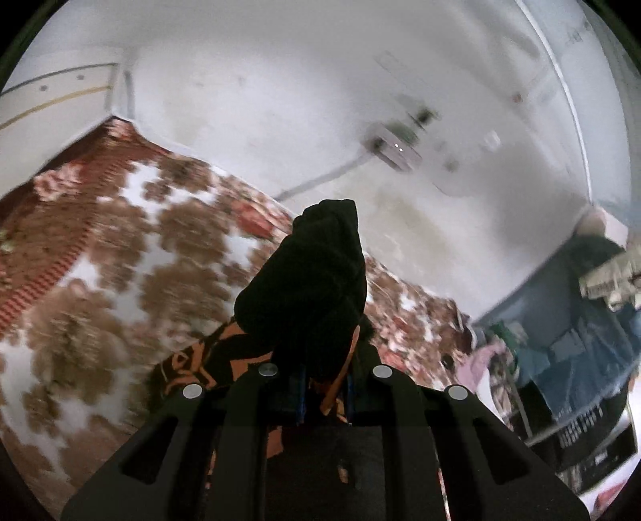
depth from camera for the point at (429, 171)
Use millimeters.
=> That's 750 mm.
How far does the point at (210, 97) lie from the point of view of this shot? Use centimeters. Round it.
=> Maybe 56 cm.
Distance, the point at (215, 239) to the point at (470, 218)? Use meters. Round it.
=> approx 0.93 m
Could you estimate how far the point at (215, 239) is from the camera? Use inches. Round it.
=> Roughly 23 in from the viewpoint.
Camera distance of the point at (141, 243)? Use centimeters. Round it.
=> Somewhere near 43 cm.
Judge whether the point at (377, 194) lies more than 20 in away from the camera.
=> Yep
